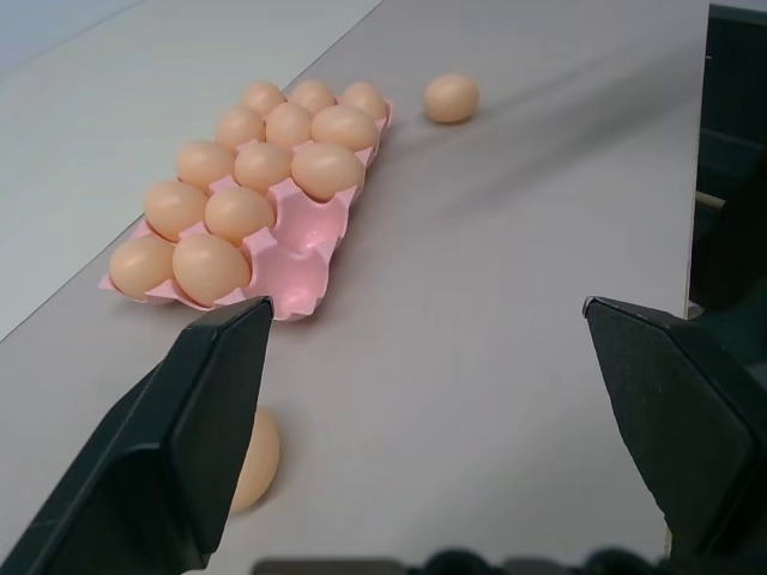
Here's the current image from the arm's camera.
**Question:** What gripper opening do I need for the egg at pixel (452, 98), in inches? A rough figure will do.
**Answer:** The egg at pixel (452, 98): about 2 inches.

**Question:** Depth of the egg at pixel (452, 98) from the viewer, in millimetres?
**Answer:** Around 378 millimetres.

